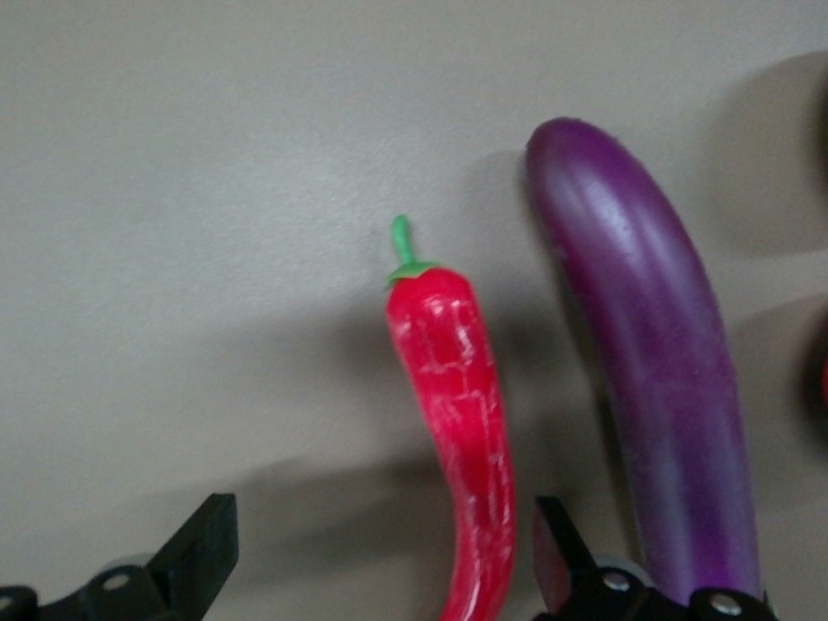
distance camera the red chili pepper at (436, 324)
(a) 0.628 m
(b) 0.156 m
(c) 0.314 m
(b)
